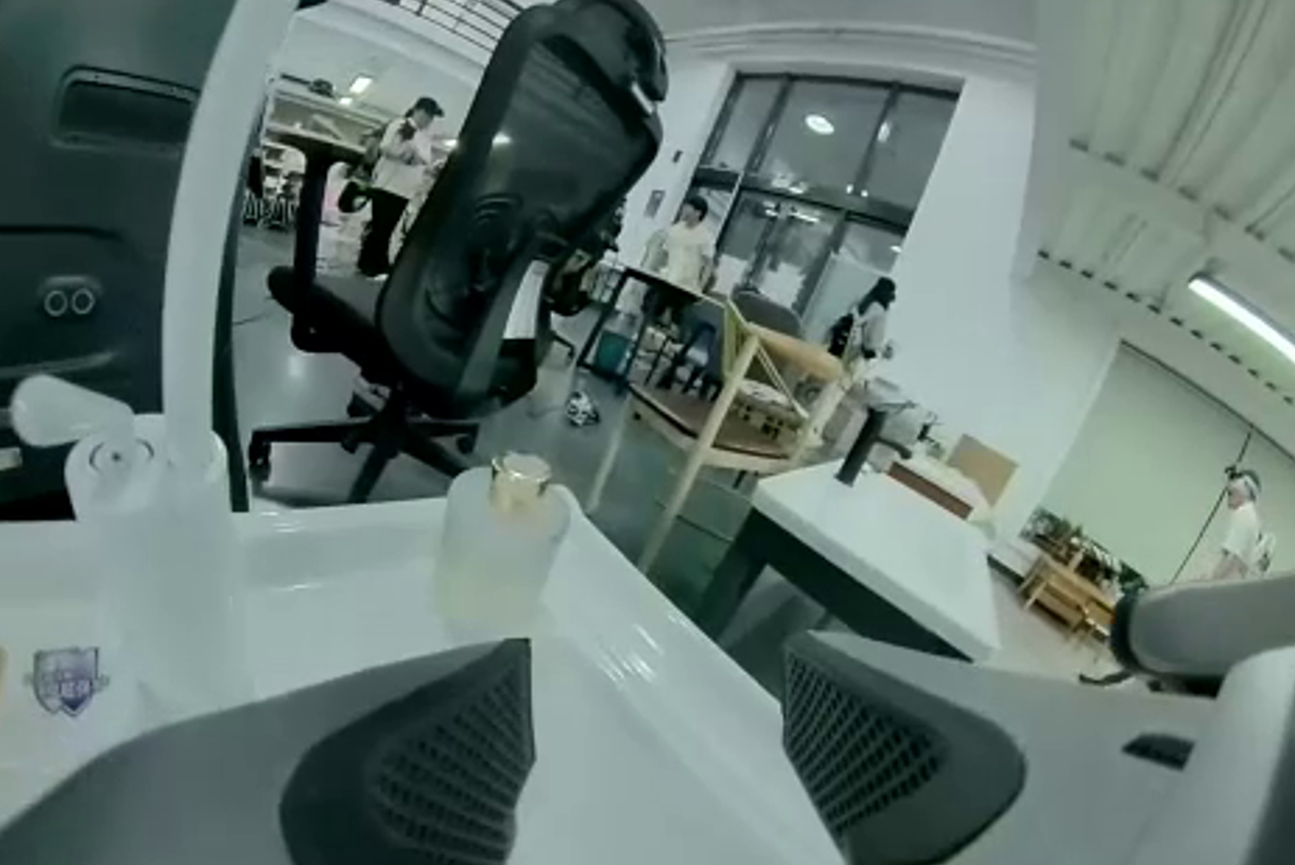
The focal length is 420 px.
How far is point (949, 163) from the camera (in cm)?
351.2
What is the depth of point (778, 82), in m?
4.853
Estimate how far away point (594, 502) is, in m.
1.258
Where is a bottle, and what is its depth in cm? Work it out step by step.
Position in the image: (504, 527)
Endpoints: (442, 538), (556, 557)
Span in the image = sqrt((556 - 442)**2 + (557 - 538)**2) = 116 px
Physical span ~ 6.3 cm
Distance from the camera = focal length * physical span / span in the image = 420 * 6.3 / 116 = 22.8 cm
